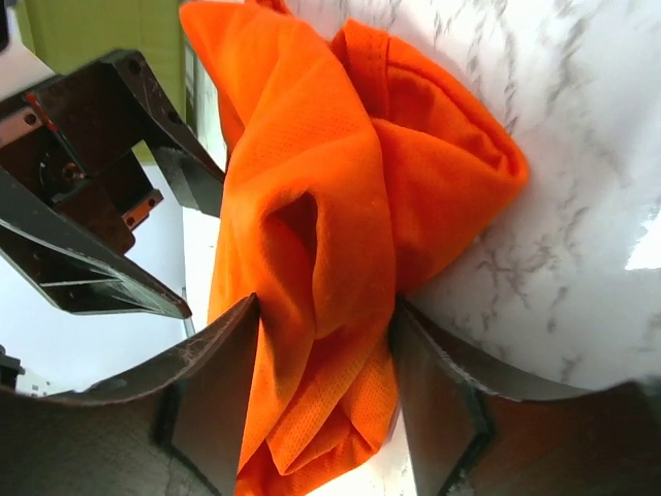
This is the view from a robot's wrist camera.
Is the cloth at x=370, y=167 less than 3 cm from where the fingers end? no
